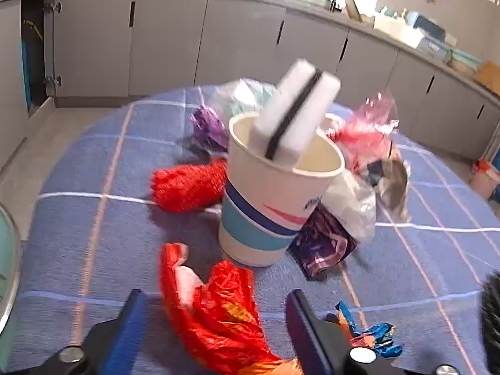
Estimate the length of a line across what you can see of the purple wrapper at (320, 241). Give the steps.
Physical size ≈ 4.2 cm
Opposite edges: (298, 264), (340, 223)
Size in the image = √((340 − 298)² + (264 − 223)²) = 59 px
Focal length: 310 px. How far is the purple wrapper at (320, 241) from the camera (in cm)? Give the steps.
Distance = focal length × physical size / size in the image = 310 × 4.2 / 59 = 22.1 cm
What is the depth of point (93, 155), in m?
0.26
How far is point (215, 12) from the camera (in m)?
1.34
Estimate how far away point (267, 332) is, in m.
0.17
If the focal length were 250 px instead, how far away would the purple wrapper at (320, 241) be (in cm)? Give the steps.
Distance = focal length × physical size / size in the image = 250 × 4.2 / 59 = 17.8 cm
